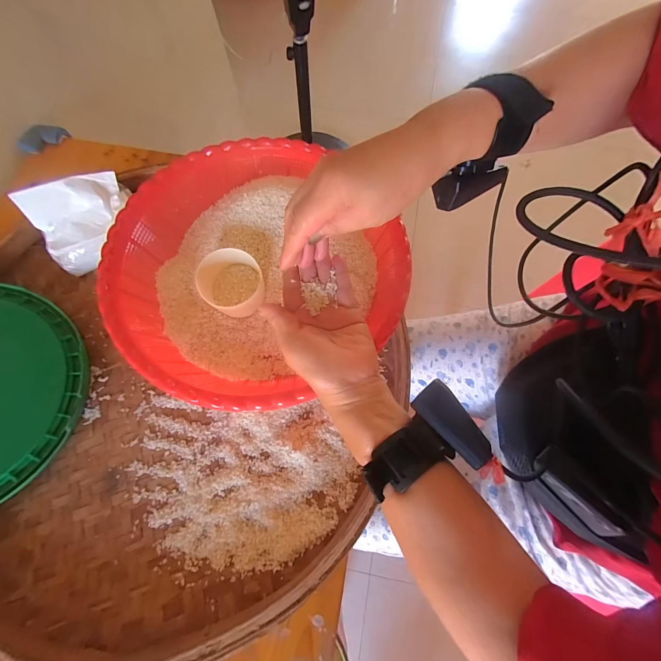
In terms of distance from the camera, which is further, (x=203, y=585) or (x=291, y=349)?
(x=203, y=585)

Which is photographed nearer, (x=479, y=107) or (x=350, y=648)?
(x=479, y=107)

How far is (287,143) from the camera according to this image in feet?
1.41

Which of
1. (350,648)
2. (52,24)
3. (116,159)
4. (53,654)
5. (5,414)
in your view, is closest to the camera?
(53,654)

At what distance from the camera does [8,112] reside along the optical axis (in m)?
1.24

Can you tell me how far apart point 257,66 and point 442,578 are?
179.9cm

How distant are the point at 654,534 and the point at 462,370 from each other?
0.827 ft

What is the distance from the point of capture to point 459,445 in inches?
9.76

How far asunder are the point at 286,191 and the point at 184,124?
4.834 feet

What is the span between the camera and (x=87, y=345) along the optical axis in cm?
45.6

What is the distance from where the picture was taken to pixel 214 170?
443mm

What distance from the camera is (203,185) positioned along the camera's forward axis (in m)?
0.45

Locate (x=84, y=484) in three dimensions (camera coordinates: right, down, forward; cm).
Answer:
(-31.3, 19.5, 40.0)

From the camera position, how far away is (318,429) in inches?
16.15

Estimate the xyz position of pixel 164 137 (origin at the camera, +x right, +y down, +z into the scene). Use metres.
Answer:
(-0.803, -0.929, 1.520)

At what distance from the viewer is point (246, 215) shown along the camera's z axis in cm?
41.7

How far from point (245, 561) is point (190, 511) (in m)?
0.09

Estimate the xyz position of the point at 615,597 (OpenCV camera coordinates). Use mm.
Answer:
(329, 309, 364)

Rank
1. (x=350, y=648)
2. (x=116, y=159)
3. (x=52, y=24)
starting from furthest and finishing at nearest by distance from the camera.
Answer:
(x=52, y=24) > (x=350, y=648) > (x=116, y=159)

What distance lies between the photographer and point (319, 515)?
0.39 meters

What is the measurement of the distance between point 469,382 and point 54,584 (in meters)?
0.58

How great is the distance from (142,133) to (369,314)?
1638 mm

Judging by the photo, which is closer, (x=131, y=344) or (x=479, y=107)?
(x=479, y=107)
